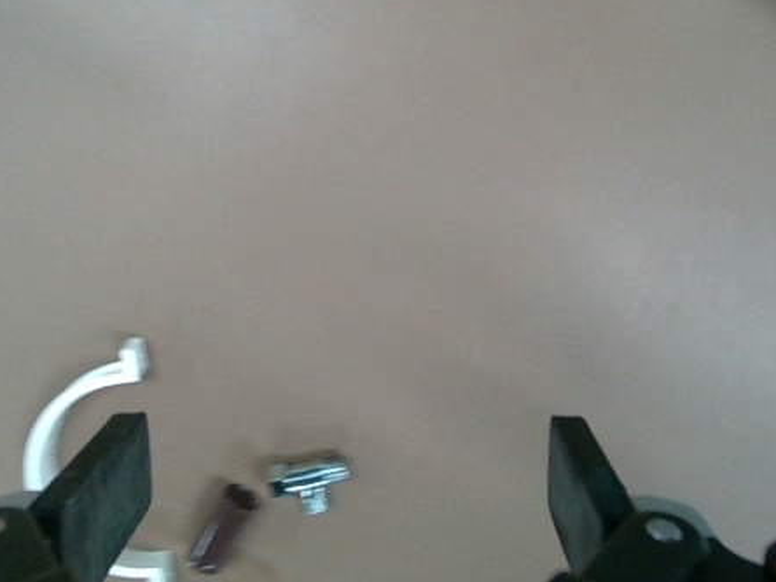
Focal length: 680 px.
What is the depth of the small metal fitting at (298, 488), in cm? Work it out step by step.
Real size ≈ 5.0 cm
Edges: (274, 493), (339, 481)
Apparent size = √((339 − 274)² + (493 − 481)²) = 66 px
Distance = focal length × real size ÷ apparent size = 680 × 5.0 ÷ 66 = 51.5 cm
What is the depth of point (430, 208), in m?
0.514
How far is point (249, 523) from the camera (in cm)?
53.3
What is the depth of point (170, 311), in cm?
51.7
